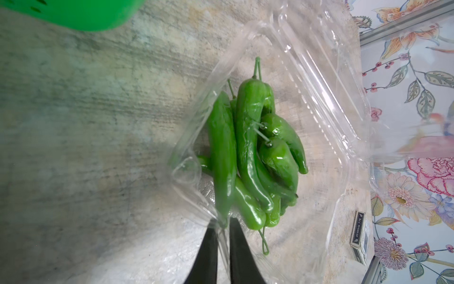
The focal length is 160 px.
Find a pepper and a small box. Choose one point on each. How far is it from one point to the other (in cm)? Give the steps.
Pepper: pixel (220, 122), depth ≈ 11.3 cm
Small box: pixel (360, 232), depth ≈ 37.6 cm
Gap in the image plane ≈ 39.0 cm
Depth gap = 37.6 − 11.3 = 26.3 cm
Distance = √(gap in the image plane² + depth gap²) = √(39.0² + 26.3²) = 47.0 cm
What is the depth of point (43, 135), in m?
0.08
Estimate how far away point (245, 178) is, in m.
0.11
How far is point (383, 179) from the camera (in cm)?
55.8
